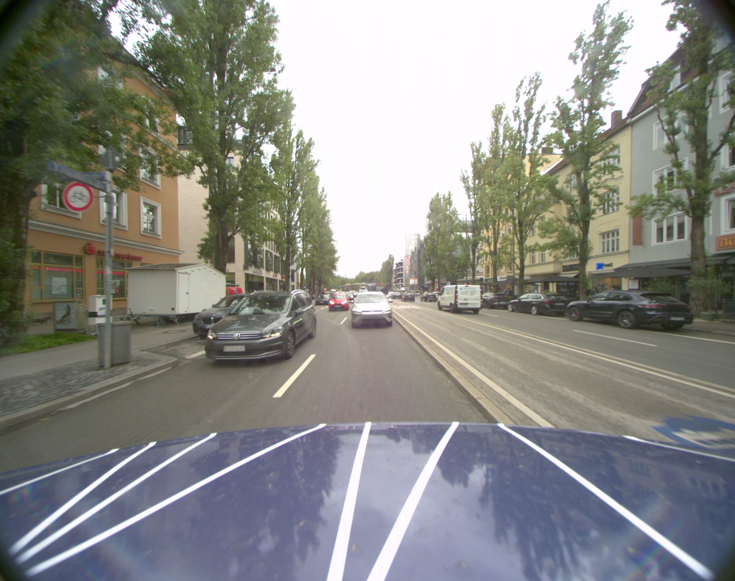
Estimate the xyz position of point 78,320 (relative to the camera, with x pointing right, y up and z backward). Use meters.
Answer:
(-9.83, -0.93, -8.72)

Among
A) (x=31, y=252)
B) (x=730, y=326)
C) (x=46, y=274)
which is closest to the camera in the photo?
(x=31, y=252)

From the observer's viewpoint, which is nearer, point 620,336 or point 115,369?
point 115,369

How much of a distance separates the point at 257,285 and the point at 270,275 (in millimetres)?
8140

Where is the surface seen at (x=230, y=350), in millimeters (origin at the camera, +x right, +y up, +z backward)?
(-2804, -1159, -5246)

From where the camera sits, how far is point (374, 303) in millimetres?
12503

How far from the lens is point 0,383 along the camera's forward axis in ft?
16.1

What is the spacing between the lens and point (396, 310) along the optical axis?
20415 millimetres

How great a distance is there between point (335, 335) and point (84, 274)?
1548cm

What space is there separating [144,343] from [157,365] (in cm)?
360

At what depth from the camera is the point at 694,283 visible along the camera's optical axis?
12.9 m

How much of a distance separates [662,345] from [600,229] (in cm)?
2290

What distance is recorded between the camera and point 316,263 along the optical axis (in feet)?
154

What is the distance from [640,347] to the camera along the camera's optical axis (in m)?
7.55

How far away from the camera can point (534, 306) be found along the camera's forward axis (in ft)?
55.5

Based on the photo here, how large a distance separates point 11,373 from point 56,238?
40.0ft

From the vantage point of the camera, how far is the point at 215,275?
49.1ft

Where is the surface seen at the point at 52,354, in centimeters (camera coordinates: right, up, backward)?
(-864, -167, -705)

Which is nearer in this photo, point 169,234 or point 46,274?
point 46,274

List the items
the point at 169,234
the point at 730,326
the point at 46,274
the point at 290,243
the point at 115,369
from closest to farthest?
the point at 115,369, the point at 730,326, the point at 46,274, the point at 169,234, the point at 290,243

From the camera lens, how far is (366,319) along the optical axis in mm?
10432

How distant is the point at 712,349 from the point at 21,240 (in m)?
19.9

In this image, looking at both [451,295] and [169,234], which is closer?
[451,295]
